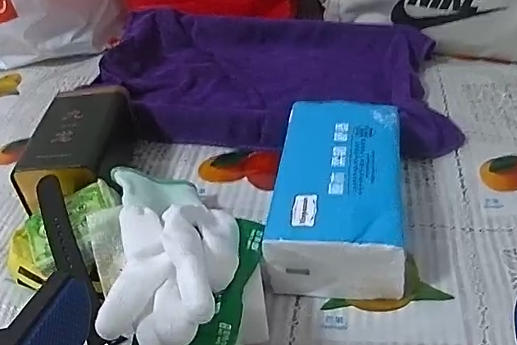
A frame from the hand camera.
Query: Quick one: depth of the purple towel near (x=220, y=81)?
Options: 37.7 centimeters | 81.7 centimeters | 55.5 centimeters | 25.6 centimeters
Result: 55.5 centimeters
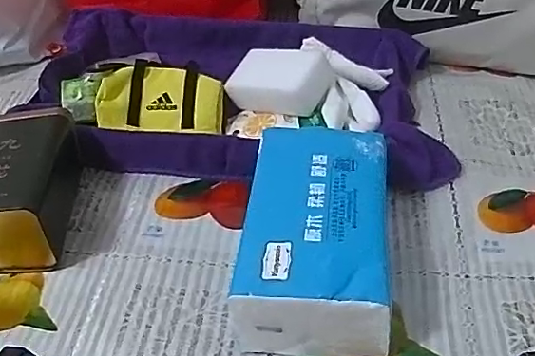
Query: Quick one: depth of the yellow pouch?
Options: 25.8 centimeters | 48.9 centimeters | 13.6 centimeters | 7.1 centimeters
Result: 48.9 centimeters
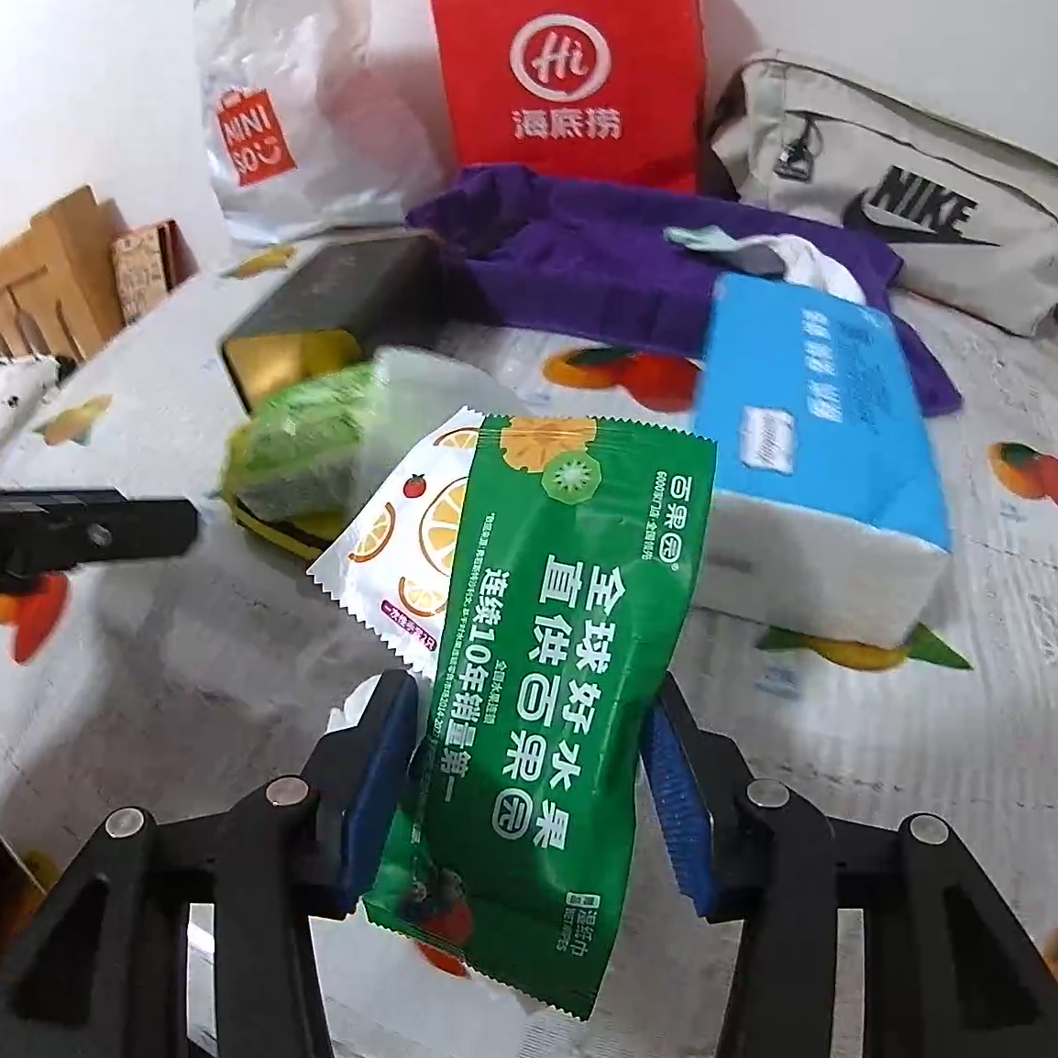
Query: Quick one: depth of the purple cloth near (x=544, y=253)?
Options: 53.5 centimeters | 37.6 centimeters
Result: 37.6 centimeters
